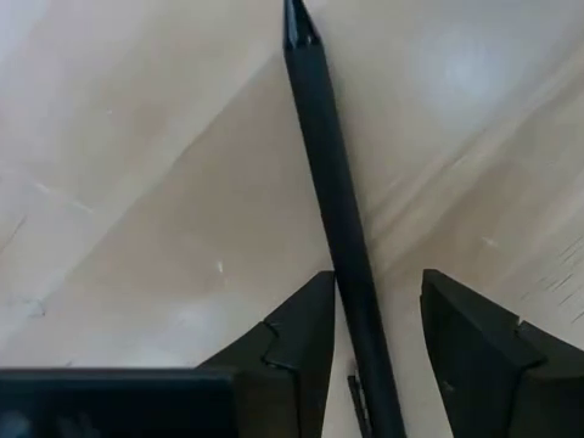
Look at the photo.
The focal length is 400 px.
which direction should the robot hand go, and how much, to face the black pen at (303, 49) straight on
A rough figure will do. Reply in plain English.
You point straight at the black pen after moving 2 centimetres left and 6 centimetres up.
